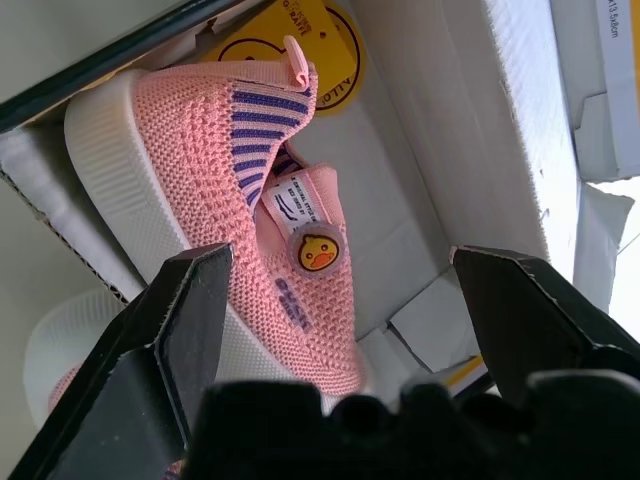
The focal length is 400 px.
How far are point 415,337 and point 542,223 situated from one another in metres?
0.09

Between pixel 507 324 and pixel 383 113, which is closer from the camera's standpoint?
pixel 507 324

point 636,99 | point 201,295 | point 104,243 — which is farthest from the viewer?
point 636,99

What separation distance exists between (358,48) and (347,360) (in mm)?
140

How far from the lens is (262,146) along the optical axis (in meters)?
0.13

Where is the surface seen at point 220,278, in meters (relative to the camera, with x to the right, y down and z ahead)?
(-0.023, 0.009, 0.096)

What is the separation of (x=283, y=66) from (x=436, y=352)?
0.523ft

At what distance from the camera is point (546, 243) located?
0.17 meters

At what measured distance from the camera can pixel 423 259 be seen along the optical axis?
0.783ft

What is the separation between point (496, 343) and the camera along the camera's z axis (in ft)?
0.28

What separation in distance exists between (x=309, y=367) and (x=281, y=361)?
0.045 ft

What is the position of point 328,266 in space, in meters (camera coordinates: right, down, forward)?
(0.005, 0.010, 0.153)

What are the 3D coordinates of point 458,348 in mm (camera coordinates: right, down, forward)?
(75, 57, 204)

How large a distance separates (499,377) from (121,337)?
0.248 feet

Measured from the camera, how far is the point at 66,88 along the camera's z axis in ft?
0.30

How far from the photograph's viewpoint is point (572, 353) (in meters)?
0.06

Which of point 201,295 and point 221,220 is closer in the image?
point 201,295

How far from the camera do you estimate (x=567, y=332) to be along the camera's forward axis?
0.06 metres

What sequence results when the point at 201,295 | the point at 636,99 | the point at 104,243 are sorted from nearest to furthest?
1. the point at 201,295
2. the point at 104,243
3. the point at 636,99

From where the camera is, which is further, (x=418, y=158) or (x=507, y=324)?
(x=418, y=158)

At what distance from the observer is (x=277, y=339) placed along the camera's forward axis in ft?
0.43

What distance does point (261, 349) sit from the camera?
4.98 inches

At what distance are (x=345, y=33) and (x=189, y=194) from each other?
0.376ft
